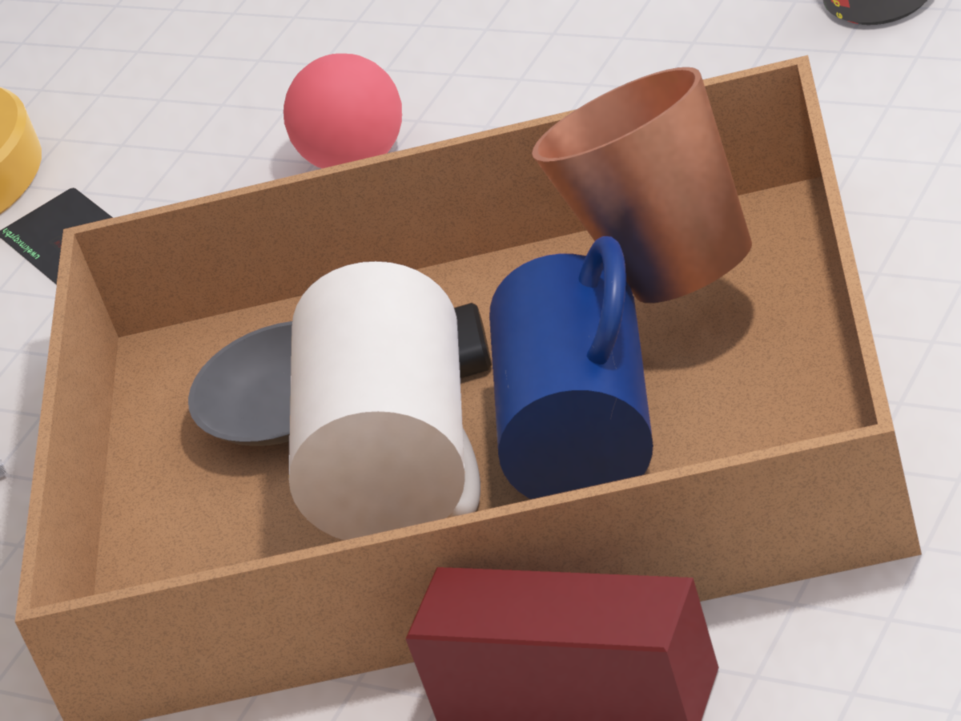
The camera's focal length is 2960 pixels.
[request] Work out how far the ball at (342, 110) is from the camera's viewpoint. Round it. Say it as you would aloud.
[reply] One hundred sixty-two centimetres
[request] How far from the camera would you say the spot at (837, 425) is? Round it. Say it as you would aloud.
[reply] One hundred forty centimetres
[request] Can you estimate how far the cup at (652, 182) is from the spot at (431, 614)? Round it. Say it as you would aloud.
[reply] Twenty-five centimetres
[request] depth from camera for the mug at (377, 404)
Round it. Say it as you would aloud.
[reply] One hundred thirty-two centimetres
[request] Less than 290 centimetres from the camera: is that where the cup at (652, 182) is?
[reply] Yes
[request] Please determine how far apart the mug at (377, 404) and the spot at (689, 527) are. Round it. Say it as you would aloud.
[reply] Fifteen centimetres
